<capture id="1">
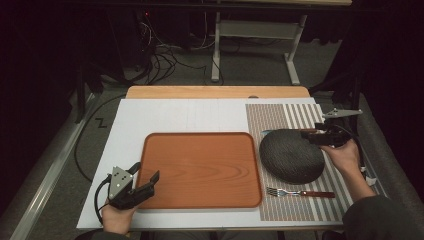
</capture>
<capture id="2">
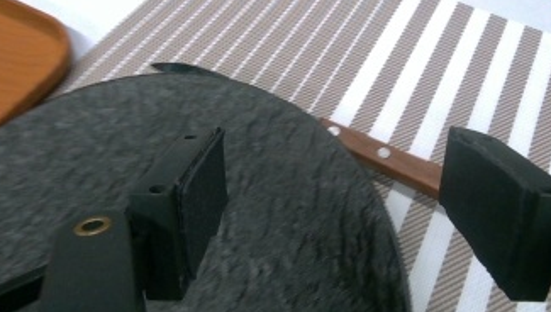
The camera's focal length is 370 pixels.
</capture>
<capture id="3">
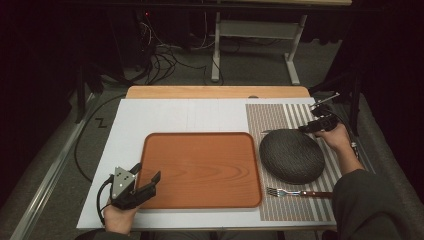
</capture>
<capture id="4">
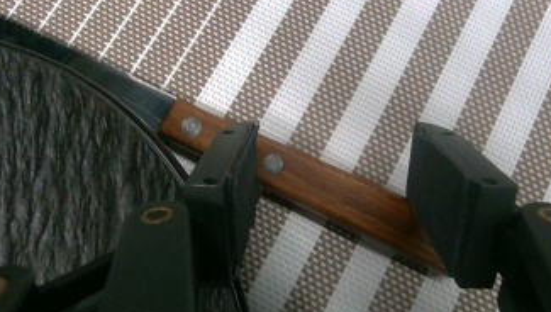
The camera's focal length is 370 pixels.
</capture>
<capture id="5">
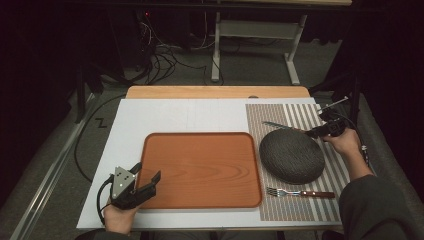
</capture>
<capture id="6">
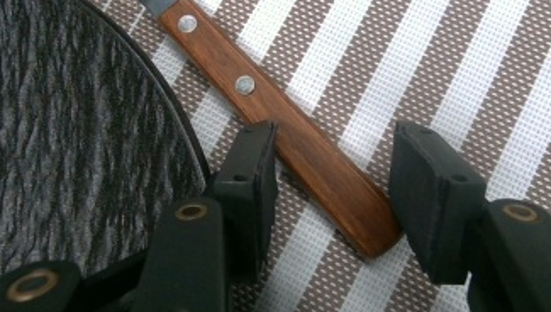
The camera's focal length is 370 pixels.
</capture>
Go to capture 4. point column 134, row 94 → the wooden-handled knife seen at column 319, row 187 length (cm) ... 7
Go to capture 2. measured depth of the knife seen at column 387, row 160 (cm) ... 18
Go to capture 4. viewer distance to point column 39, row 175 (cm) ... 11
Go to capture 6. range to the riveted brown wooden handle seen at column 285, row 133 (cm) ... 10
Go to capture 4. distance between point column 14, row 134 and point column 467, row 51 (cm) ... 14
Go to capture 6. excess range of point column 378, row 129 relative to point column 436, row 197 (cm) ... 4
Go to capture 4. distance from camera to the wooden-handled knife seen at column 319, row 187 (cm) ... 11
